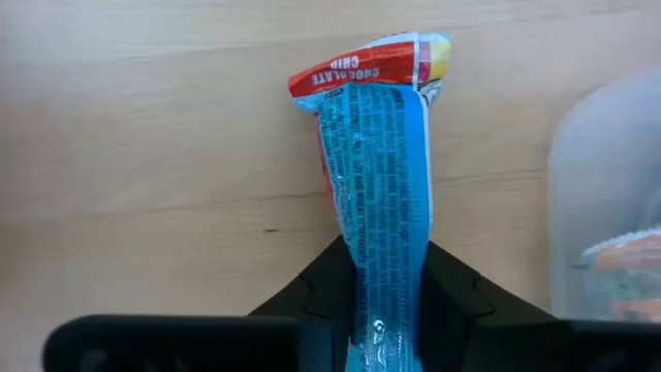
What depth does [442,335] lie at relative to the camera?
6.3cm

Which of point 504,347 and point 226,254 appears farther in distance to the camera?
point 226,254

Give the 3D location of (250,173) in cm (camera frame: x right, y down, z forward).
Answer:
(-2.7, -0.5, 11.0)

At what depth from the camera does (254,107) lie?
0.351 feet

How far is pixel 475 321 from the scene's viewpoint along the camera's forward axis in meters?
0.053

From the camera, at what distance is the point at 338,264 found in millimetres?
80

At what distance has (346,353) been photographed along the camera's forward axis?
83 mm

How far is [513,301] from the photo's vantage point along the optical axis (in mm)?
62

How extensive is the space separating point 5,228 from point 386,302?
12.3 centimetres

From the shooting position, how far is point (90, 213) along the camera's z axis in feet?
0.357

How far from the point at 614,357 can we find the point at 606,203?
4.23 inches

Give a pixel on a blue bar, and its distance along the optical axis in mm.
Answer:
[377, 196], 81 mm

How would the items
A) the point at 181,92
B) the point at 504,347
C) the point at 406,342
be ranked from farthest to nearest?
the point at 181,92 > the point at 406,342 > the point at 504,347

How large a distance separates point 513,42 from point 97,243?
0.153m

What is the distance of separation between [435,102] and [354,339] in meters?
0.077

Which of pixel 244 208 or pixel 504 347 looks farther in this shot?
pixel 244 208

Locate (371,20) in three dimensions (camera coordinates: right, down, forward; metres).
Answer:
(0.012, -0.053, 0.104)

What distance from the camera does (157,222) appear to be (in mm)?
111
